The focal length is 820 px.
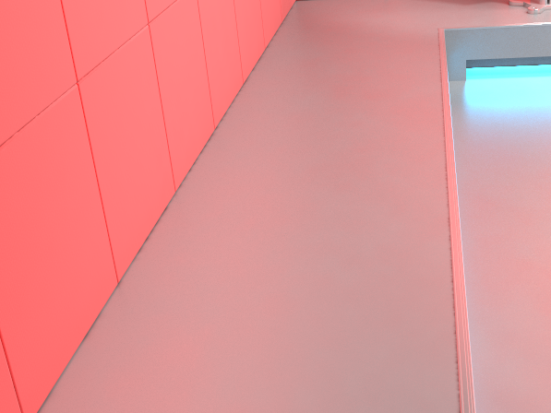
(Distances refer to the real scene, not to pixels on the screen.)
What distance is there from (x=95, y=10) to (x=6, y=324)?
29.7 inches

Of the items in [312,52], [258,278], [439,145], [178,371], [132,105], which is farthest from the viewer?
[312,52]

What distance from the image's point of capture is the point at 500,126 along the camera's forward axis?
327cm

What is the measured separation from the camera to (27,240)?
1.51 metres

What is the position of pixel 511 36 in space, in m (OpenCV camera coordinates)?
(1.07, -0.77, 3.70)

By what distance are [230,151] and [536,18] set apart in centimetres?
188

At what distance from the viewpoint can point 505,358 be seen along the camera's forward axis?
196 centimetres

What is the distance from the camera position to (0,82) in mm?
1415

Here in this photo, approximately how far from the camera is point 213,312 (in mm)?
1798

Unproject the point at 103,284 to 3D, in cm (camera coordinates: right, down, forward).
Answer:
(-39, 18, 186)

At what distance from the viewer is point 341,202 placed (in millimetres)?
2229

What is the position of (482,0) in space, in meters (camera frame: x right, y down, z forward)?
(1.06, -1.06, 4.17)

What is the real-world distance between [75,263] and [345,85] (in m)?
1.69

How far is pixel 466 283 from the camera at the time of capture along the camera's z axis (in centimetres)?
227

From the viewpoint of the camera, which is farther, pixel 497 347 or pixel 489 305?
pixel 489 305

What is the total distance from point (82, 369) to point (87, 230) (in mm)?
297

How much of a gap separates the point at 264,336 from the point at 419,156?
0.98 m

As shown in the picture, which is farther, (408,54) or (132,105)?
(408,54)

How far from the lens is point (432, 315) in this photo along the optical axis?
1.71m

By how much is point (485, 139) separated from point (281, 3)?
57.8 inches

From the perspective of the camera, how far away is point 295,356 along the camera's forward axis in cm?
163

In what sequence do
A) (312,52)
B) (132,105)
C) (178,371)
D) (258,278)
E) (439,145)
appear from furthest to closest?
(312,52), (439,145), (132,105), (258,278), (178,371)

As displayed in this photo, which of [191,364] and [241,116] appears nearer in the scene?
[191,364]
